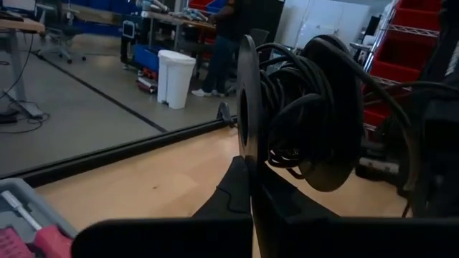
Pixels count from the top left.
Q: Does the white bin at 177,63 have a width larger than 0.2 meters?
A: yes
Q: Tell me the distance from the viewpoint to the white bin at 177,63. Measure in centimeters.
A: 263.7 centimeters
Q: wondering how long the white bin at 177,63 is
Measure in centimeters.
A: 60.9 centimeters
